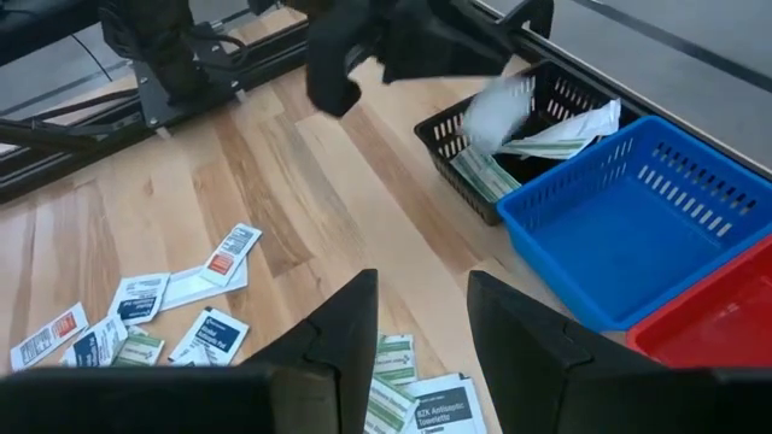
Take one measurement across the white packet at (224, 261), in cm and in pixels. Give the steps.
Physical span ≈ 6.1 cm
Edge pixels: (210, 282), (248, 227)
Span in the image = √((248 - 210)² + (282 - 227)²) = 67 px
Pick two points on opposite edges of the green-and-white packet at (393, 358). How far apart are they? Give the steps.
Physical span ≈ 3.4 cm
Edge pixels: (392, 337), (396, 384)
Span in the image = √((396 - 392)² + (384 - 337)²) = 47 px
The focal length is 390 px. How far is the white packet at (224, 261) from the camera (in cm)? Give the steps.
Distance = focal length × physical span / span in the image = 390 × 6.1 / 67 = 35.5 cm
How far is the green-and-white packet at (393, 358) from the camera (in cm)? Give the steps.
Distance = focal length × physical span / span in the image = 390 × 3.4 / 47 = 28.2 cm
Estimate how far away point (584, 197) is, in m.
0.325
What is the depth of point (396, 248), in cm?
34.0
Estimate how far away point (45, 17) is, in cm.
64.9
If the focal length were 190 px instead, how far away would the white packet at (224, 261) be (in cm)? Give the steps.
Distance = focal length × physical span / span in the image = 190 × 6.1 / 67 = 17.3 cm
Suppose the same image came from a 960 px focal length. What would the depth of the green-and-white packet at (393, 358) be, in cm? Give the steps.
Distance = focal length × physical span / span in the image = 960 × 3.4 / 47 = 69.4 cm
